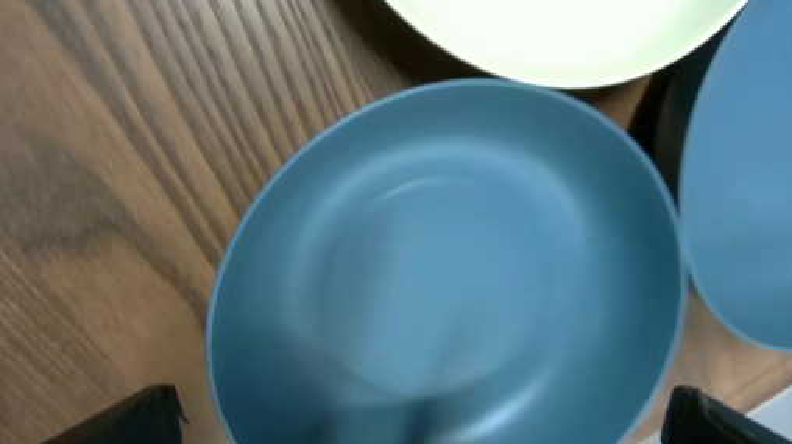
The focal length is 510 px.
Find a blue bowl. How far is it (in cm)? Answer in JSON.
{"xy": [446, 309], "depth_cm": 24.9}
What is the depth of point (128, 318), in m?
0.21
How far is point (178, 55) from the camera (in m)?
0.20
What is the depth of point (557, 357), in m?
0.27
